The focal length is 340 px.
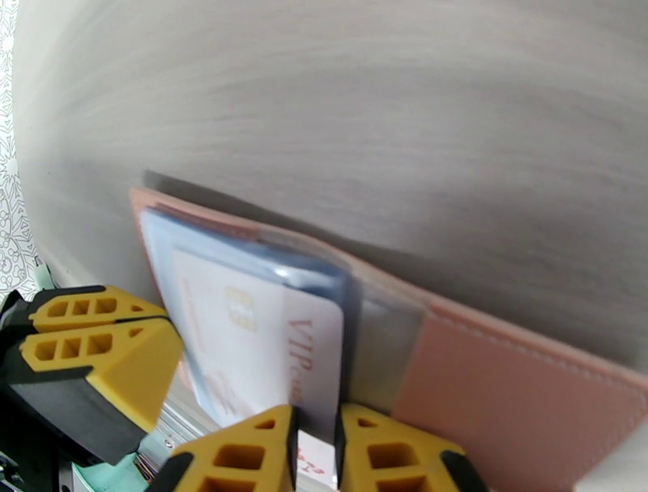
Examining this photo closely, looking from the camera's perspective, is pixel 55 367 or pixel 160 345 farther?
pixel 160 345

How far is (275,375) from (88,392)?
0.207ft

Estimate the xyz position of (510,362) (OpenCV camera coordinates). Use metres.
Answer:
(0.036, 0.021, 0.055)

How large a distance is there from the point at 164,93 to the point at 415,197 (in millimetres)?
78

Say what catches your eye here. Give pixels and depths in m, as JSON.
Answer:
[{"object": "card holder", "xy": [501, 363], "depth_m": 0.056}, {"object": "white card", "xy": [251, 348], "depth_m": 0.090}]

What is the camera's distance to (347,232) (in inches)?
2.77

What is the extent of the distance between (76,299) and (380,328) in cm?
11.9

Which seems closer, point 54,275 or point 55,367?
point 55,367

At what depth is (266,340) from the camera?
0.277ft

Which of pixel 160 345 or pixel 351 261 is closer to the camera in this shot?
pixel 351 261

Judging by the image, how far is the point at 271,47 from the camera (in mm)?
62

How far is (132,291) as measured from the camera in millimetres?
154

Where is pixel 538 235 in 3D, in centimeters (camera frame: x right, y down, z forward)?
(3.7, -0.3, 4.9)

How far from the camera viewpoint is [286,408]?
8.3 centimetres

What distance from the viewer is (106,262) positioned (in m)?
0.162

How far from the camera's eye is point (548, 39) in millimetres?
35

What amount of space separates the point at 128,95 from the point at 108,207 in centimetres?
6.1

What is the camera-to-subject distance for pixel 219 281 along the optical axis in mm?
85
